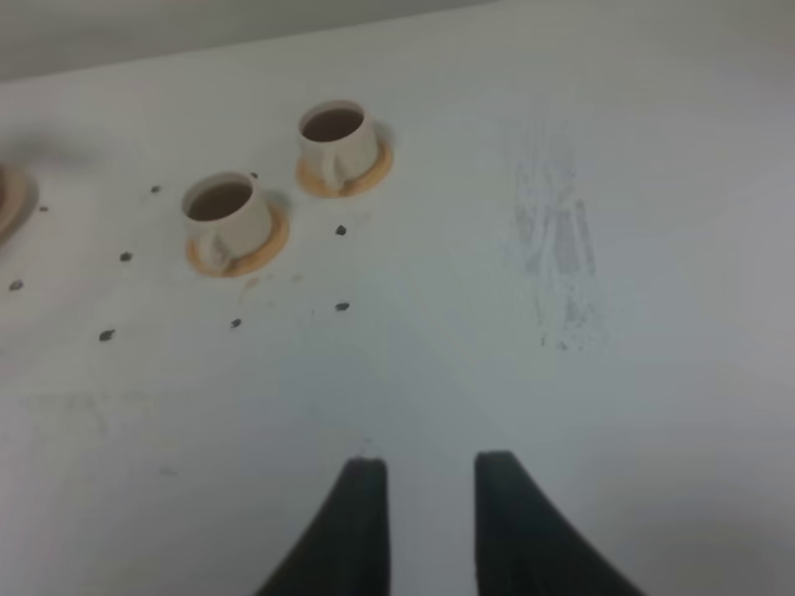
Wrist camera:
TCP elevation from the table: 24.9 cm
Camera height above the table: 35.9 cm
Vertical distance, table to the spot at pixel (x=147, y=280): 0.0 cm
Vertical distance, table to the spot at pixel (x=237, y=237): 2.7 cm
